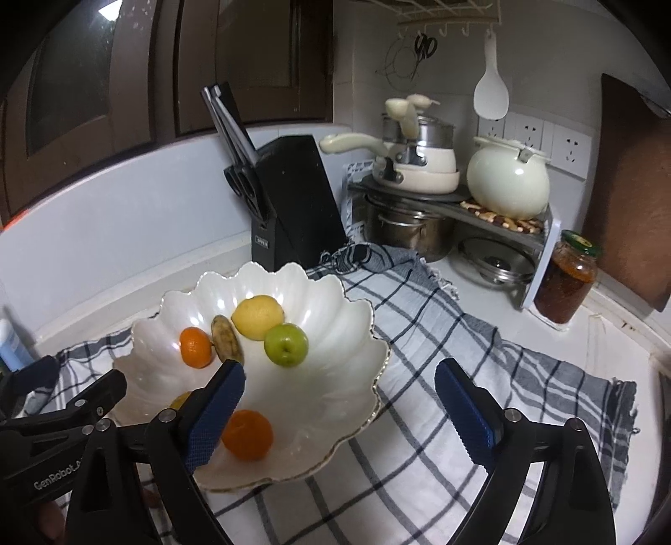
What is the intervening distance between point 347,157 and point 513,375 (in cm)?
47.2

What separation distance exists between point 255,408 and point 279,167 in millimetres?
302

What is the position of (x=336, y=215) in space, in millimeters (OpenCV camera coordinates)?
(-5, -126, 438)

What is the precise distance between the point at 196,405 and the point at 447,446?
0.23m

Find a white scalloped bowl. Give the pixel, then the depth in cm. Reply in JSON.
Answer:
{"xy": [352, 390], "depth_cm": 23.3}

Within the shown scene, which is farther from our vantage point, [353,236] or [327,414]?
[353,236]

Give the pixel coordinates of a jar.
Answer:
(566, 283)

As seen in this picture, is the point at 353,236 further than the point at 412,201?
Yes

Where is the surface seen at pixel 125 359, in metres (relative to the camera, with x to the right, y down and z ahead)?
(-0.231, 0.076, 0.201)

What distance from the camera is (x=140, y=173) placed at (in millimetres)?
278

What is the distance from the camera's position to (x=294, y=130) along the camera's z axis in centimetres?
43.0

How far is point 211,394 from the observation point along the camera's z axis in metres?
0.08

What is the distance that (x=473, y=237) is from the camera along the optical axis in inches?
18.86

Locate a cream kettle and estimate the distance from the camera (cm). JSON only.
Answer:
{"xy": [508, 180], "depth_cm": 31.5}

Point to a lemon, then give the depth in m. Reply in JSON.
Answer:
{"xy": [257, 317], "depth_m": 0.286}

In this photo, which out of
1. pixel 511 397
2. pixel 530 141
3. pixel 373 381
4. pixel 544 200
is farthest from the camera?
pixel 530 141

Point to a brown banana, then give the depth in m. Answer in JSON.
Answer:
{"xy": [227, 336], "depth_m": 0.280}

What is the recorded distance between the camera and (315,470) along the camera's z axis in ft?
0.43

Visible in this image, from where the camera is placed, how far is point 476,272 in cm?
46.7

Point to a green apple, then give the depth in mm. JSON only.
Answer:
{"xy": [286, 345], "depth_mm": 258}

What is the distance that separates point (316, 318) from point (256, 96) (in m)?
0.45

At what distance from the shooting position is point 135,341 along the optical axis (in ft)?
0.74

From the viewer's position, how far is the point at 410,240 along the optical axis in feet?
1.48
